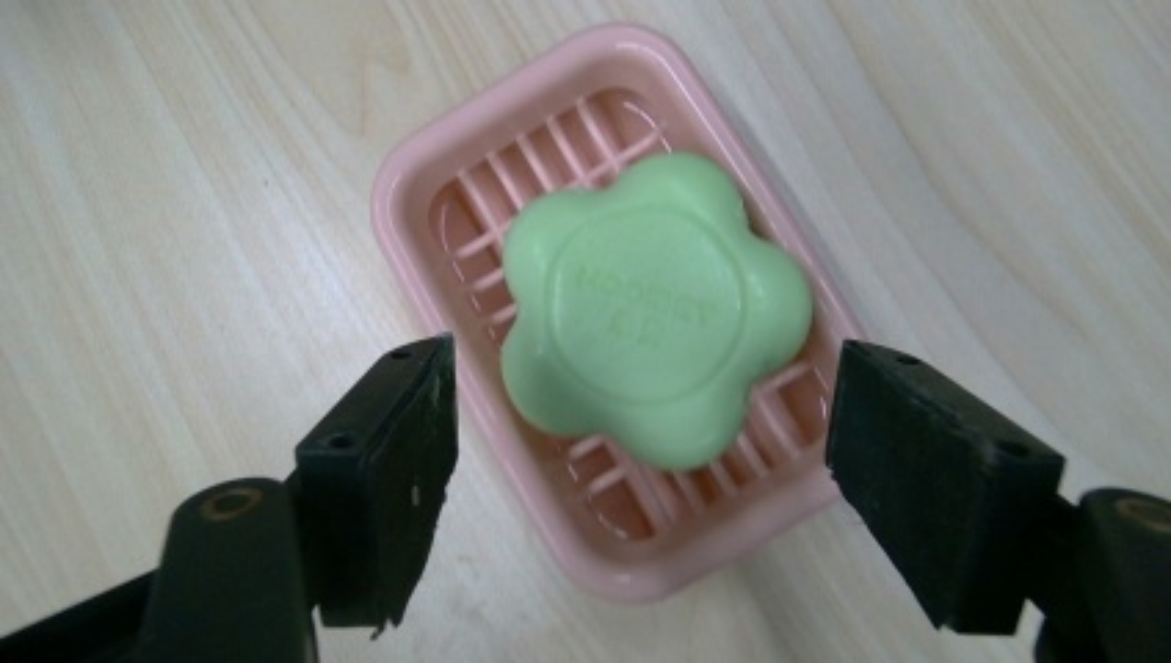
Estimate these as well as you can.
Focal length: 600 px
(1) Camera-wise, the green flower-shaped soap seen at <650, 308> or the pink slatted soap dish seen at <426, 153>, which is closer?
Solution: green flower-shaped soap
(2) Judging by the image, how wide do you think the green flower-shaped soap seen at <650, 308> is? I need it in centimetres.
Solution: 6.0
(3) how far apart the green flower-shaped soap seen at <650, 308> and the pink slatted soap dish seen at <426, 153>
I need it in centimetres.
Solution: 6.8
